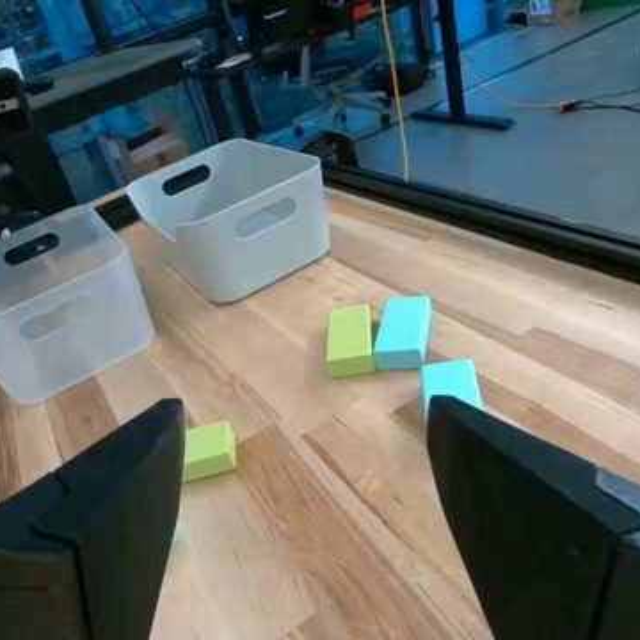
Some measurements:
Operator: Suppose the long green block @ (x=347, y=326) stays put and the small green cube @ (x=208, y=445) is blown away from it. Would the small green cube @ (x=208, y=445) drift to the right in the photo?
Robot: no
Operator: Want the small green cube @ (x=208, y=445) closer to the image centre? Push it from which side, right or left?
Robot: left
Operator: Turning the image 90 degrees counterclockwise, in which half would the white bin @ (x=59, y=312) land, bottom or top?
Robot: bottom
